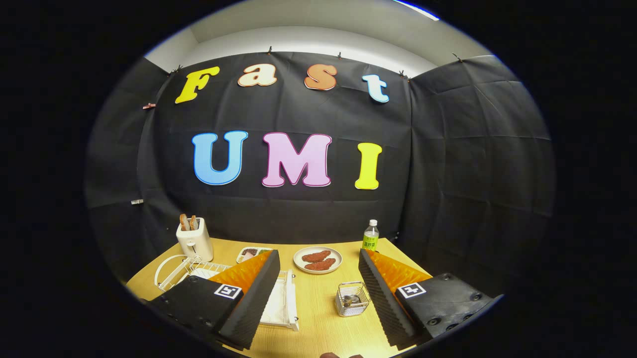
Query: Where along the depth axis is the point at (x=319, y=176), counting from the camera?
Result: Approx. 32.0 inches
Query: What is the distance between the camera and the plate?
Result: Approx. 23.6 inches
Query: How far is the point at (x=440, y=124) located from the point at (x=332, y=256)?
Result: Approx. 41.6 inches
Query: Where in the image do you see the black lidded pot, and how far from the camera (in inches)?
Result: Not found
